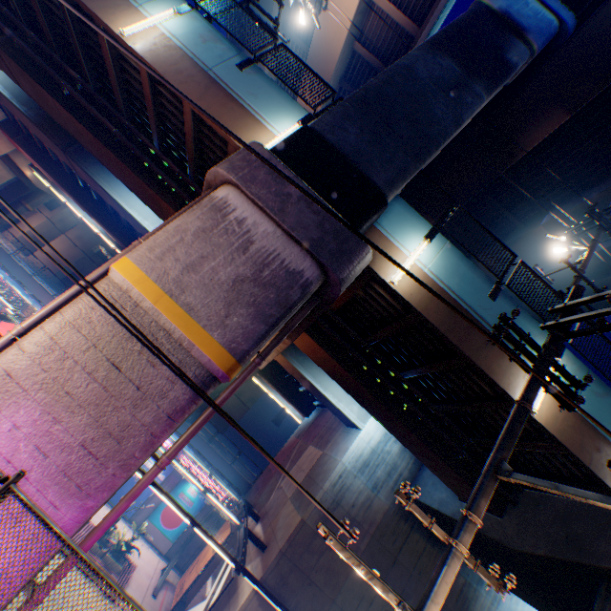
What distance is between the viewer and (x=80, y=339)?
550 centimetres

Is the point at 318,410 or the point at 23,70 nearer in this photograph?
the point at 23,70

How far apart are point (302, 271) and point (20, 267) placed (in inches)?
1156

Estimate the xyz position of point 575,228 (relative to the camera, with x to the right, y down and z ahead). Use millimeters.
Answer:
(11821, -3369, 13391)

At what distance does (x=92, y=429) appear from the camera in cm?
516

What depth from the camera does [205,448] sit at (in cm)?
2434

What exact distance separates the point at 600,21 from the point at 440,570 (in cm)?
1978

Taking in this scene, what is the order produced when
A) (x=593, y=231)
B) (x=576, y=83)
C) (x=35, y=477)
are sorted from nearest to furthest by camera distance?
(x=35, y=477)
(x=576, y=83)
(x=593, y=231)

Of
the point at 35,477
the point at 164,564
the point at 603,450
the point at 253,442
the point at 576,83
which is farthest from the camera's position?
the point at 164,564

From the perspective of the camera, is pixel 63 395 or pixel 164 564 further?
pixel 164 564

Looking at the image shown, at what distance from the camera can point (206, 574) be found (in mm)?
18078

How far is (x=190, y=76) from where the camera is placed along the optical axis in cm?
861

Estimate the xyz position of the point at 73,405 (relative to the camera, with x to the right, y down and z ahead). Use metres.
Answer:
(-3.94, 1.70, 5.20)

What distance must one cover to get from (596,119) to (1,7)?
26285 mm

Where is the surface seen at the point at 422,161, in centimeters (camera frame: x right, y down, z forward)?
(344, -423, 899)

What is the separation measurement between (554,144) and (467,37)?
9910 mm

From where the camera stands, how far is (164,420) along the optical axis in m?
5.48

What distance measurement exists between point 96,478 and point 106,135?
38.3 ft

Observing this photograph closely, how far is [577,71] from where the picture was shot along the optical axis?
535 inches

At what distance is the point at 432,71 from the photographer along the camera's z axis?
1022 centimetres

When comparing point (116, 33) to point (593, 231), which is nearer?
point (116, 33)

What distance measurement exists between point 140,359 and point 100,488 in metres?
2.12

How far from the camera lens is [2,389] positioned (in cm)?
502
